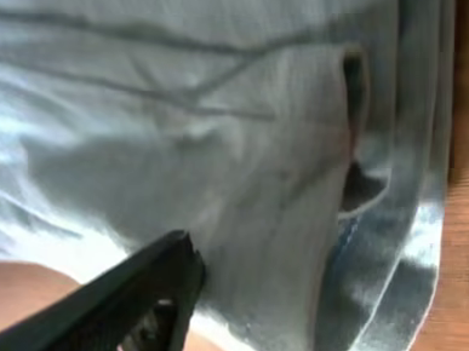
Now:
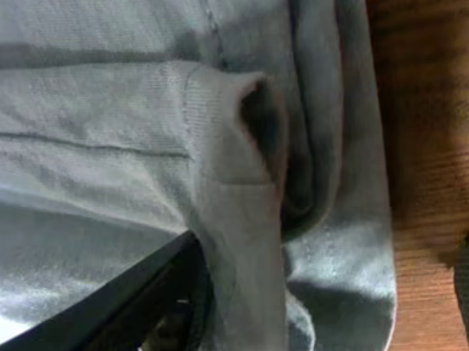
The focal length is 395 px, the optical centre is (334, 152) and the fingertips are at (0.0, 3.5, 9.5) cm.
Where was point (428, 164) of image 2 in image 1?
out of view
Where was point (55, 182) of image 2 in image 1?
[165, 132]
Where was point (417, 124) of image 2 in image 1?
out of view
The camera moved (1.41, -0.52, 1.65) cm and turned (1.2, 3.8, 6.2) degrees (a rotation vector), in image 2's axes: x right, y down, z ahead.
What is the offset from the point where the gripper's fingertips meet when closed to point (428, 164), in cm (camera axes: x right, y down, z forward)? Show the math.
Same point in image 1: out of view, so can't triangulate
Depth ~ 8.5 cm
Right of the camera = (x - centre x) * depth / focal length = (428 - 334) * 8.5 / 395 = 2.0 cm
Down from the camera = (y - centre y) * depth / focal length = (164 - 152) * 8.5 / 395 = 0.3 cm
From the fingertips = (right, down, depth) - fingertips = (2.0, 0.3, 8.5) - (0.0, 3.5, 9.5) = (2.0, -3.2, -1.0) cm
Between the fingers? no
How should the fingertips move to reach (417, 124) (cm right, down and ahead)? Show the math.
Same point in image 1: out of view, so can't triangulate
Depth ~ 8.1 cm
Right of the camera = (x - centre x) * depth / focal length = (417 - 334) * 8.1 / 395 = 1.7 cm
Down from the camera = (y - centre y) * depth / focal length = (124 - 152) * 8.1 / 395 = -0.6 cm
From the fingertips = (right, down, depth) - fingertips = (1.7, -0.6, 8.1) - (0.0, 3.5, 9.5) = (1.7, -4.1, -1.4) cm
Between the fingers? no
